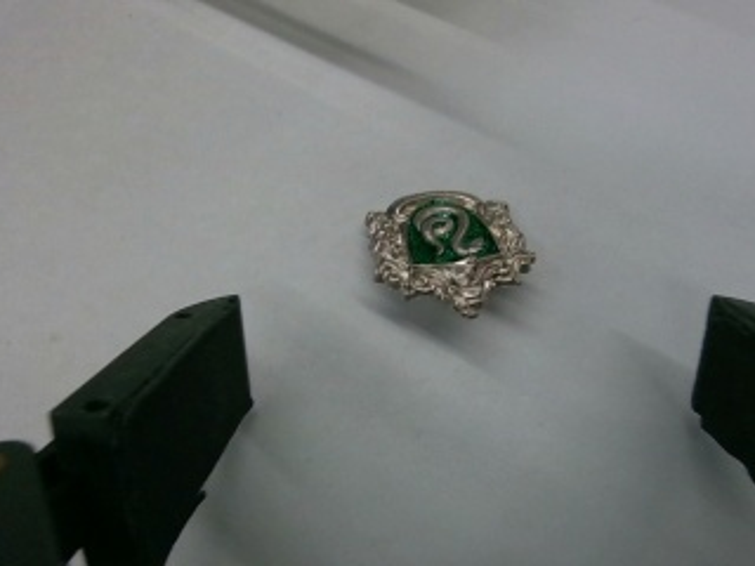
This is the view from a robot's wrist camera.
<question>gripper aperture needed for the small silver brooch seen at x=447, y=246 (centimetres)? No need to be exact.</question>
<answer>4</answer>
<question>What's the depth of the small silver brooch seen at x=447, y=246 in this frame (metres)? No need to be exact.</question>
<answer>0.11</answer>
